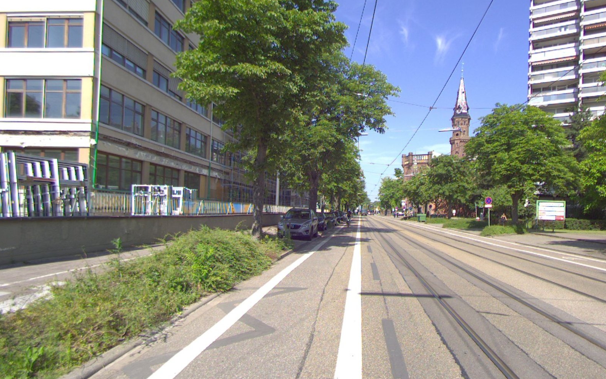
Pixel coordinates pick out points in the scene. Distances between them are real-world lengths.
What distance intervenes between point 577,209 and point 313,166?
31.7 metres

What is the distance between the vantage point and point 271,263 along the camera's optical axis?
382 inches

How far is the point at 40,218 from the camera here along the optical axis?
936cm

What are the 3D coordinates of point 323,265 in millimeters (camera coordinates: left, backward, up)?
(-520, -9303, -1823)

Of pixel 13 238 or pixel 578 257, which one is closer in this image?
pixel 13 238

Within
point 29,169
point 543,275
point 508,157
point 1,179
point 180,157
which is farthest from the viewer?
point 180,157

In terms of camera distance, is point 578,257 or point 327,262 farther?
point 578,257

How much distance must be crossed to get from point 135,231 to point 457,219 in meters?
37.1

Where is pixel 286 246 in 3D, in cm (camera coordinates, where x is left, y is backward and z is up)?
(58, -1388, -202)

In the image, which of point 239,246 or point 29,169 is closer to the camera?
point 239,246

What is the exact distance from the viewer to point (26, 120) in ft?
80.5

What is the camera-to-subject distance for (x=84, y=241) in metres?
10.8

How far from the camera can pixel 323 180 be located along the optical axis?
36.6m

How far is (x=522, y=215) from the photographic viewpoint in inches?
1535

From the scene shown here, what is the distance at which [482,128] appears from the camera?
31675 millimetres

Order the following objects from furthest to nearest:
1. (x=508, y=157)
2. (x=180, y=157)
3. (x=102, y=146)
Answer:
1. (x=180, y=157)
2. (x=508, y=157)
3. (x=102, y=146)

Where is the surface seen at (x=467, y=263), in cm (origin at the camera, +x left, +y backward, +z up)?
(-451, -996, -196)

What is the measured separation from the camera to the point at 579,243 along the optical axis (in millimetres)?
18117

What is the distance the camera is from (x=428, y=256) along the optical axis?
11489 millimetres

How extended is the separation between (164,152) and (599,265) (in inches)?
1218

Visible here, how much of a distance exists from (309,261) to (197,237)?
308 cm

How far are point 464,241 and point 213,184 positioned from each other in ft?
106

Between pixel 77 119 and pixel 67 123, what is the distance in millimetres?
730
